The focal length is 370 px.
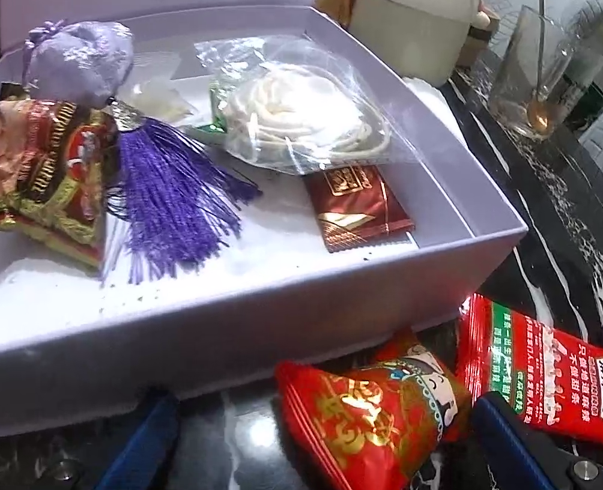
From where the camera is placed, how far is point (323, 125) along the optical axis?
0.151 m

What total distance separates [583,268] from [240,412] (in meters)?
0.221

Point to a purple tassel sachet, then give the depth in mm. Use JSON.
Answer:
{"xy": [83, 54], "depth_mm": 134}

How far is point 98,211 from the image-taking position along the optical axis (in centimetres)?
13.8

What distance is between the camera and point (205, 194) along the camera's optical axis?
167 millimetres

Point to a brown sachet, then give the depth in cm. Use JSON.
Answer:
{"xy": [360, 208], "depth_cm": 16.7}

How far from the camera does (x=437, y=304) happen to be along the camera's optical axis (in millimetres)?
125

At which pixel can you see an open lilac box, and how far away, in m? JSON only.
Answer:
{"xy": [215, 301], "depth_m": 0.076}

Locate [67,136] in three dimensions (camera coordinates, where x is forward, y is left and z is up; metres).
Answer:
(0.124, 0.095, 0.046)

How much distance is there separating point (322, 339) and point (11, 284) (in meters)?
0.138

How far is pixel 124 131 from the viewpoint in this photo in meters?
0.151

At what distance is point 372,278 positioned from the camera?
93 mm

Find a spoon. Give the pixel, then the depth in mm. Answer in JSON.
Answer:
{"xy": [540, 72], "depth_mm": 236}

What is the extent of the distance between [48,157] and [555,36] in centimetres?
33.8

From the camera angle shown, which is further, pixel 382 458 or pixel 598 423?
pixel 598 423

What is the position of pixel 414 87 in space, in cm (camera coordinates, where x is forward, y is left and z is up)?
(24.0, -7.9, 11.5)

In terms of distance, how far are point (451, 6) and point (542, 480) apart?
278mm

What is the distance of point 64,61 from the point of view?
13.2cm

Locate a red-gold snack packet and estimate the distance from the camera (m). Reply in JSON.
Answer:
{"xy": [384, 427], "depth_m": 0.086}

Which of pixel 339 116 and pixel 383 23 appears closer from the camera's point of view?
pixel 339 116

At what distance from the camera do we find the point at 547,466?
0.061 meters

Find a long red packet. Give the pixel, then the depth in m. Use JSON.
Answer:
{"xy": [558, 379], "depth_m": 0.125}

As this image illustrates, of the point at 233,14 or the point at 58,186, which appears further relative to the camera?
the point at 233,14
